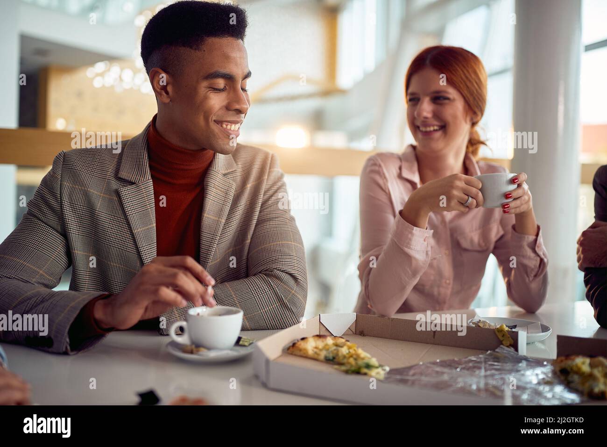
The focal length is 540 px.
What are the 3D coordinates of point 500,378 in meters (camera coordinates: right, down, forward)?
(0.28, 0.22, 0.76)

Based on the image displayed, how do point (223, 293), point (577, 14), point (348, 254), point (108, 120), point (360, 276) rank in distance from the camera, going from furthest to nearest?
point (348, 254)
point (108, 120)
point (577, 14)
point (360, 276)
point (223, 293)

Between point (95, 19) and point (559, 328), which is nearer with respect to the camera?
point (559, 328)

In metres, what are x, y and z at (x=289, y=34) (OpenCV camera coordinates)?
(-0.15, -1.94, 5.54)

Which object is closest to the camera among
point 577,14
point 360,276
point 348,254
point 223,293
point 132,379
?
point 132,379

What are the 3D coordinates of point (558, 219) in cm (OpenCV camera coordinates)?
(108, -1, 227)

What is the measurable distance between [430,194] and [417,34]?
9.52 ft

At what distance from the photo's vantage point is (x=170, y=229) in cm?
142

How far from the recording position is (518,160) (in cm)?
231

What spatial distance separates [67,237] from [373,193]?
923 mm

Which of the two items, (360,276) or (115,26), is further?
(115,26)

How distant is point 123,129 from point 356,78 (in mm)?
3975

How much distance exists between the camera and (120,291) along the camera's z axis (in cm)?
131

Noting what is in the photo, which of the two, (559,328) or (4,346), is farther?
(559,328)

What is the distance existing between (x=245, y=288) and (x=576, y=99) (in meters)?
1.78

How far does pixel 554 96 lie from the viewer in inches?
87.8

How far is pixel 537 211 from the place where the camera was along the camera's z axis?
2264 millimetres

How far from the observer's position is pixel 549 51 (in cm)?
223

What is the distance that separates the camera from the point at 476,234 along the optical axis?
1720 mm

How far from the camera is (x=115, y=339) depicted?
1.04 m

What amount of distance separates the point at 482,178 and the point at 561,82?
1.26m

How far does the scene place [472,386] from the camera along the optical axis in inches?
28.3

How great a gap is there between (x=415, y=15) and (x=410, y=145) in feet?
7.78
